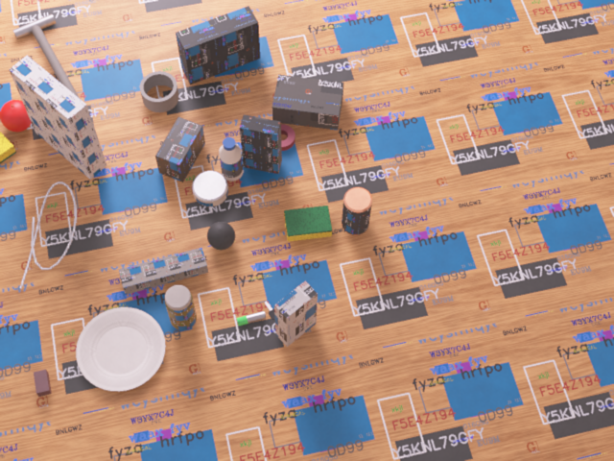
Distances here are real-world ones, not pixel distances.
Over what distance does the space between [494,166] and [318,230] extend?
0.483m

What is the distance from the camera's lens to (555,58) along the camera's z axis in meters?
2.603

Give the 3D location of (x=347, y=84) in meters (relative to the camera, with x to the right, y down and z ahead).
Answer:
(0.106, -0.377, 2.557)

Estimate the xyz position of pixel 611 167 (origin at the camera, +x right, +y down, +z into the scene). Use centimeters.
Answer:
(75.6, -15.6, 245.0)

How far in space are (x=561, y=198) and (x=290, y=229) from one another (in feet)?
2.200

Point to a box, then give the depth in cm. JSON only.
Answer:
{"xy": [163, 271], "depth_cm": 226.5}

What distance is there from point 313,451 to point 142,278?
55.3 cm

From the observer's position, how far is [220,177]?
7.827 ft

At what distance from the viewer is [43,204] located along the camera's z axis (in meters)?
2.382

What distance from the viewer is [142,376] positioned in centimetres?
217.7

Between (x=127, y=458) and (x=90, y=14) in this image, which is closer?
(x=127, y=458)

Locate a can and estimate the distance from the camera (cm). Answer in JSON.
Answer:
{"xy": [210, 188], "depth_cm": 237.1}

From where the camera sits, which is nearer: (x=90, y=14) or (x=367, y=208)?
(x=367, y=208)

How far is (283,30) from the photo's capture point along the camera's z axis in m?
2.637

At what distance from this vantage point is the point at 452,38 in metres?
2.629

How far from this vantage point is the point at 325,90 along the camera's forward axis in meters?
2.468

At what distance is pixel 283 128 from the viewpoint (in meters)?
2.471

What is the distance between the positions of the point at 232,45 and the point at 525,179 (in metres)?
0.804

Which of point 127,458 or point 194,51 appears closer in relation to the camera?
point 127,458
